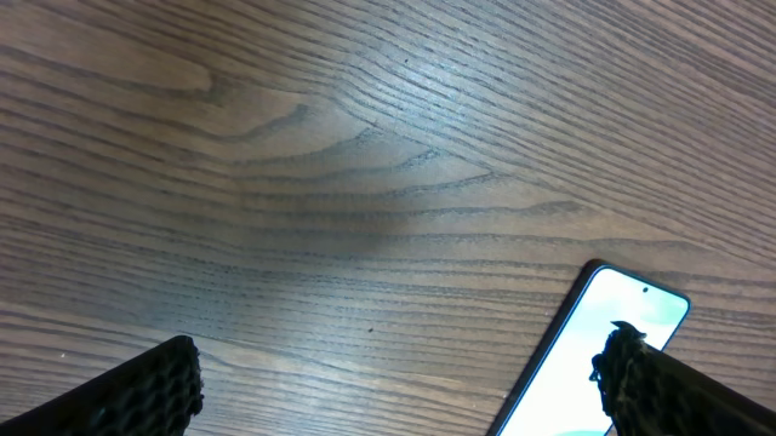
Prompt: Would you say the phone at (580,361) is left or right of the gripper?
Response: Right

Prompt: how about the phone at (580,361), up or down from the gripper's centerline in the gripper cam?
Response: Down

Prompt: how far ahead of the gripper tips is the phone at (580,361) along its axis
Response: Around 10.1 cm

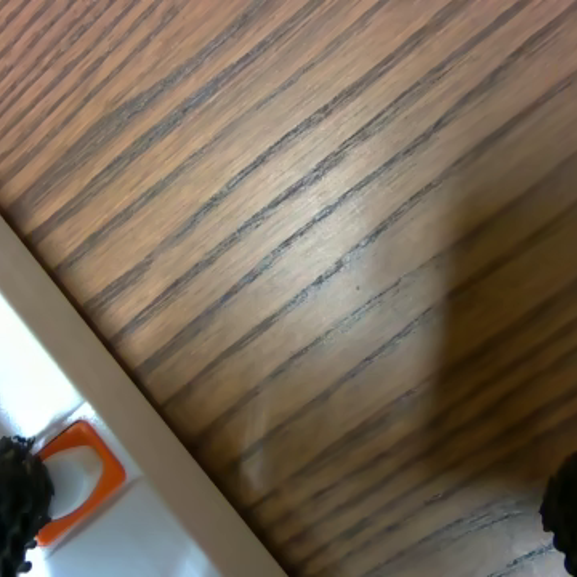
Prompt: Would you say the orange switch at (79,470) is left or right of the gripper?
Response: Left

Prompt: how far ahead of the gripper tips is the orange switch at (79,470) along its axis
Response: Around 0.5 cm

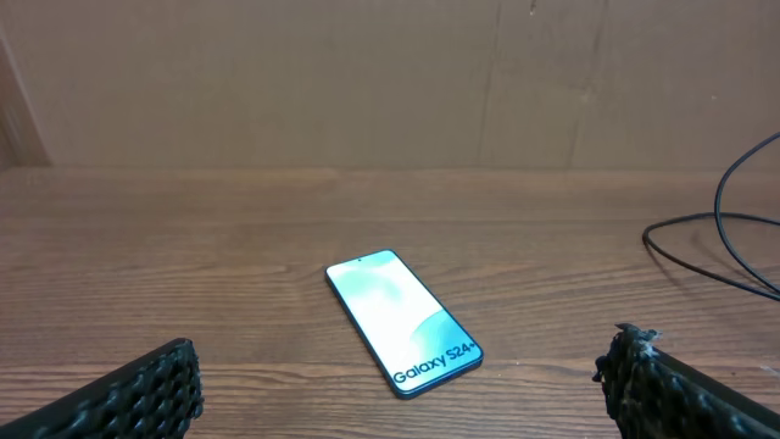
Prompt: Would you say the phone at (402,323) is left or right of the gripper?
Response: Right

Prompt: how far ahead of the gripper tips is the phone at (402,323) along its axis
Response: Around 18.4 cm

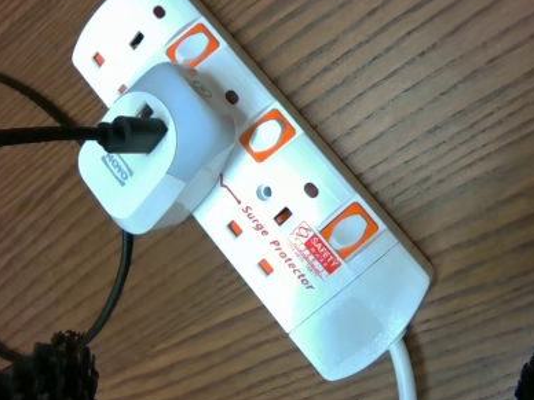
Prompt: Would you say the white adapter at (150,156) is left or right of the gripper?
Response: Left

Prompt: how far ahead of the gripper tips is the white adapter at (150,156) along its axis
Response: Around 9.1 cm

